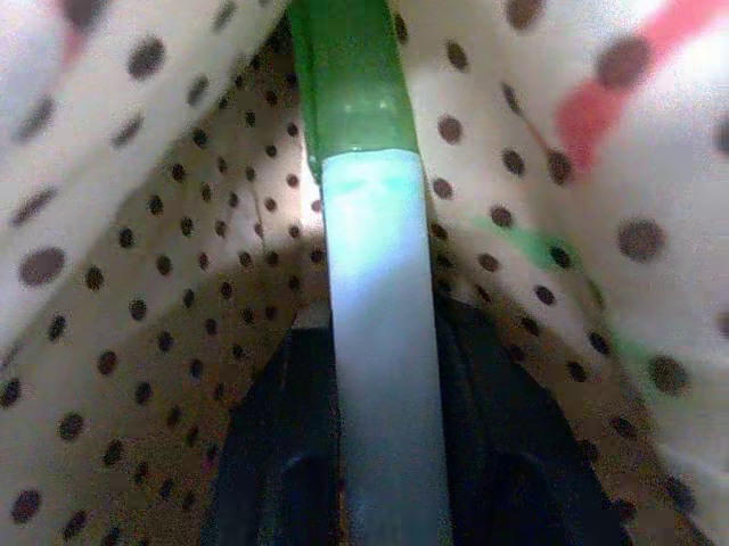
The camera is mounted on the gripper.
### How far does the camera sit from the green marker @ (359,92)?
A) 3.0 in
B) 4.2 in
A)

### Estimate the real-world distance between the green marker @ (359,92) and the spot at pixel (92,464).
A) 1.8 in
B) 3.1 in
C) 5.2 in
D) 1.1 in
B)

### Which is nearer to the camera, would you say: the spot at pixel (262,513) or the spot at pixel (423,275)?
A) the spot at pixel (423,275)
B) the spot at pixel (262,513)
B)

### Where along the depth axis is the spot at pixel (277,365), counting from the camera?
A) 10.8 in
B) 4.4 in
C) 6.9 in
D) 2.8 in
D)

